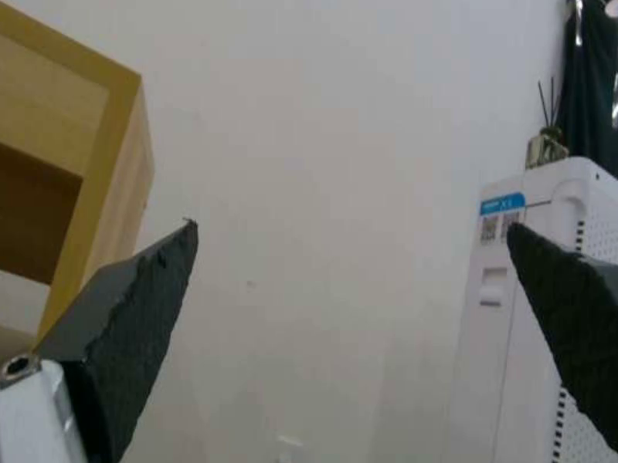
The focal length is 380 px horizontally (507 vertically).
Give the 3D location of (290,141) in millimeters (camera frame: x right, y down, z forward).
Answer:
(-55, -204, 1140)

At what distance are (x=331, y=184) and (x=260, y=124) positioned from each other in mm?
252

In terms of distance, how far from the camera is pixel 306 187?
114.6cm

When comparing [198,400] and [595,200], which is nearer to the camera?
[595,200]

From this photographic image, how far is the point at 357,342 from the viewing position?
1172 mm

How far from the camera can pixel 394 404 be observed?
1.200 m

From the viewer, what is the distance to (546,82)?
57.39 inches

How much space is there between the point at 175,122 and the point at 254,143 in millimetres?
219

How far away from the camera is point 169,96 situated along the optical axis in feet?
3.438

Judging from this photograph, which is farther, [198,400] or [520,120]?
[520,120]

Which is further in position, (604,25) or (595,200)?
(604,25)

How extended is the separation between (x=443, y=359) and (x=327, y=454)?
0.462 m

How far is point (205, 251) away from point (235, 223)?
10.4cm

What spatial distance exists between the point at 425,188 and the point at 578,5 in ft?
3.065

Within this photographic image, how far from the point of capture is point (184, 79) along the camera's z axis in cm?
106.1

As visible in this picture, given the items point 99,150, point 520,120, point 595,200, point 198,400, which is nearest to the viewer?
point 99,150

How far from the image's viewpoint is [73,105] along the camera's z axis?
394 mm

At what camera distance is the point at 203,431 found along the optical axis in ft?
3.388

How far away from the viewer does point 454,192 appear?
1306mm

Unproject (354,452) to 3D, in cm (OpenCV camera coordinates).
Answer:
(14.0, 51.7, 115.3)

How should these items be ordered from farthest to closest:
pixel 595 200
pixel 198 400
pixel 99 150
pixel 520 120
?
pixel 520 120 > pixel 198 400 > pixel 595 200 > pixel 99 150

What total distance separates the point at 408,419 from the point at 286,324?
0.481 metres

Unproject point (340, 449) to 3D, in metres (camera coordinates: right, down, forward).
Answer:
(0.096, 0.504, 1.141)
